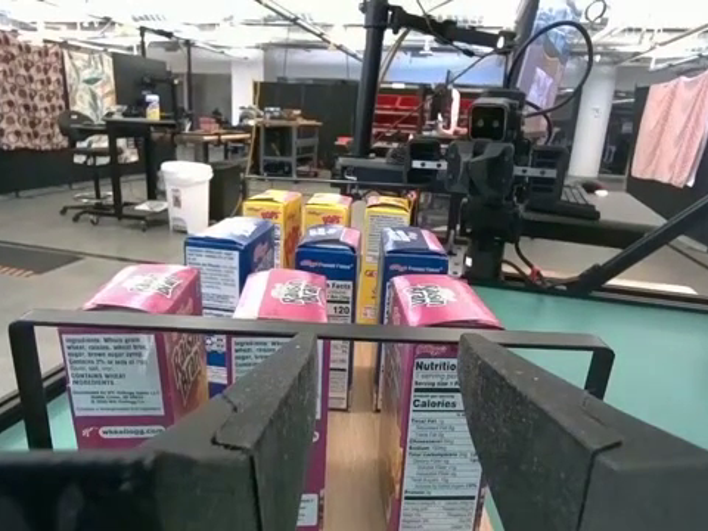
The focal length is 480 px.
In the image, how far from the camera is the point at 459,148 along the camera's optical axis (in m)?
0.555

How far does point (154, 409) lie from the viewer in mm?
199

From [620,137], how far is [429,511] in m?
5.904

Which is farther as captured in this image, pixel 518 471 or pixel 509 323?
pixel 509 323

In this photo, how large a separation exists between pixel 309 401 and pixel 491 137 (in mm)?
550

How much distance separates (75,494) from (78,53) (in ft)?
19.951

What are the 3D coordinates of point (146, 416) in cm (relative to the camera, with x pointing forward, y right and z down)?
(19.9, -8.8, 6.4)

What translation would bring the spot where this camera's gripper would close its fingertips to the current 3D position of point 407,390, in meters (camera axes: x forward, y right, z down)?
(0.086, 0.014, 0.031)

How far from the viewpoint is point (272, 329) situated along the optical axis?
173 mm

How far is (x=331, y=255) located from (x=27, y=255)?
3.928 meters

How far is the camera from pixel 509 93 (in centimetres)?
61.7

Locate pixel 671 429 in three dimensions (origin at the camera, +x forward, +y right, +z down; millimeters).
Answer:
(413, 275, 143)

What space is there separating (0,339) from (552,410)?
284.4cm

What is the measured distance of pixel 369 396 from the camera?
366mm

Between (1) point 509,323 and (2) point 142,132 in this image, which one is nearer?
(1) point 509,323

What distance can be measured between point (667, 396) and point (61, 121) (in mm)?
5431

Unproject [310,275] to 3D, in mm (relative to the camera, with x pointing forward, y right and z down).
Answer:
(252, -23, 5)

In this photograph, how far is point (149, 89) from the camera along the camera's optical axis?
3.908m

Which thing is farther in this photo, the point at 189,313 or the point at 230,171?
the point at 230,171

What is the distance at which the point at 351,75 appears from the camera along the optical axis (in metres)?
5.141

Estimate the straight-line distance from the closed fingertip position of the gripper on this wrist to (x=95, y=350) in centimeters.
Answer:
13.6

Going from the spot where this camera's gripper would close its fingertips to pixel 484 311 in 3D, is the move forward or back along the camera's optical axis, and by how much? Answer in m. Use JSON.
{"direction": "forward", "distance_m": 0.102}

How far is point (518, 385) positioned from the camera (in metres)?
0.077

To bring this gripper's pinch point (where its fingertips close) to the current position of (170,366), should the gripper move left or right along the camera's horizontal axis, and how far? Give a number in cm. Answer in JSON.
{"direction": "left", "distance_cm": 8.6}

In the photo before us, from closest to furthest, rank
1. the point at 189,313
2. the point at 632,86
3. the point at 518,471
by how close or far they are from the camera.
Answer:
the point at 518,471
the point at 189,313
the point at 632,86

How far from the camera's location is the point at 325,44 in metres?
4.979

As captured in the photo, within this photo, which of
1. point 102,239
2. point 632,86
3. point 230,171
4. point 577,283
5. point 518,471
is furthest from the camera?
point 632,86
